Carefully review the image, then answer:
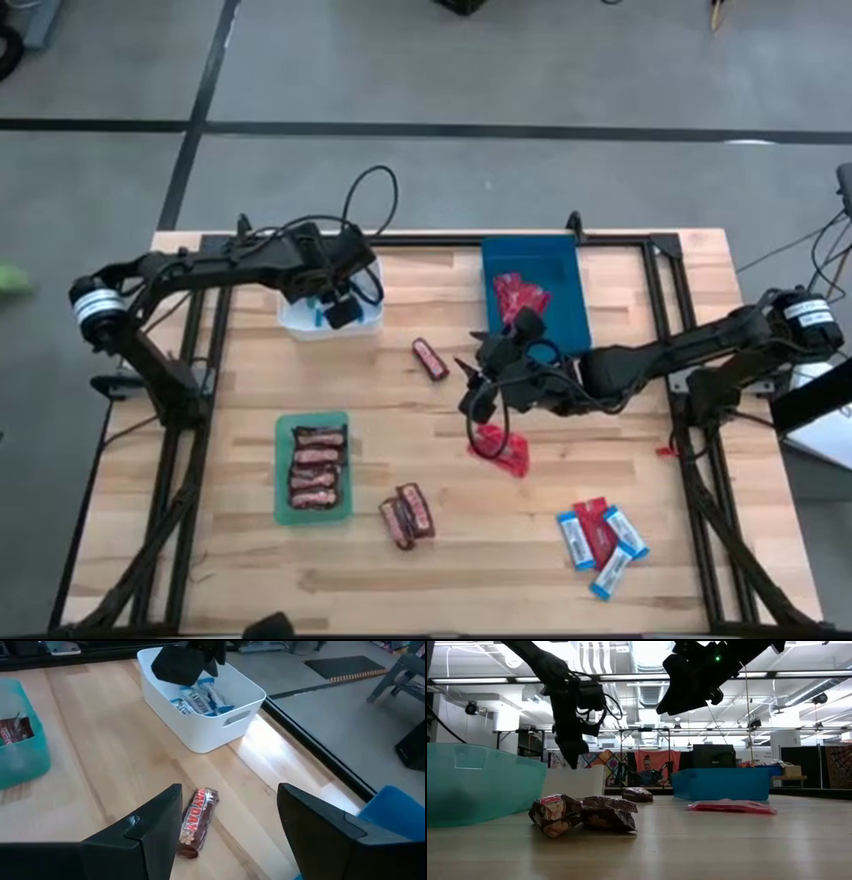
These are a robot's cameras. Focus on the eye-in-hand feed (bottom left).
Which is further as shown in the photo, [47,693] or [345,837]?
[47,693]

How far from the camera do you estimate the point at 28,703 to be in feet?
0.907

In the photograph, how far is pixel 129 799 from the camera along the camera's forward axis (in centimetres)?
28.8

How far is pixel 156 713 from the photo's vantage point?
0.400 meters

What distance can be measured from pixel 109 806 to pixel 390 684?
3229 mm

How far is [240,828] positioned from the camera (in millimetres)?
292

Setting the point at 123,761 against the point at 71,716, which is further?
the point at 71,716

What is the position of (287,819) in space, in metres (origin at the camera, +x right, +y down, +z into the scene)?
(0.031, 0.025, 0.096)

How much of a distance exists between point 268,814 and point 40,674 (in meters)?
0.459

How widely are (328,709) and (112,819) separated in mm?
2388

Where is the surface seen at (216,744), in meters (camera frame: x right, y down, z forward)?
(0.007, -0.026, 0.363)

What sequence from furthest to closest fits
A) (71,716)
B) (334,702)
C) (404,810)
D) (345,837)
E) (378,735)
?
(334,702)
(378,735)
(71,716)
(404,810)
(345,837)

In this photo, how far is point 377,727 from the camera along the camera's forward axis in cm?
217.0

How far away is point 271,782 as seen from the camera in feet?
1.153

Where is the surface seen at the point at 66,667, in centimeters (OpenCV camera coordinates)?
(-28.1, -17.8, 43.9)

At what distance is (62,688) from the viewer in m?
0.398

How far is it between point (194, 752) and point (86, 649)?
326 millimetres

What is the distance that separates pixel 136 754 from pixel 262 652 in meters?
2.910

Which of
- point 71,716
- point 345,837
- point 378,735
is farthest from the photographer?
point 378,735

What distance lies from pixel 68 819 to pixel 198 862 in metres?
0.153

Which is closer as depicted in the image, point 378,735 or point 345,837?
point 345,837

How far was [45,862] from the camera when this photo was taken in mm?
36

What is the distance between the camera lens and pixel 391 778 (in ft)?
5.648
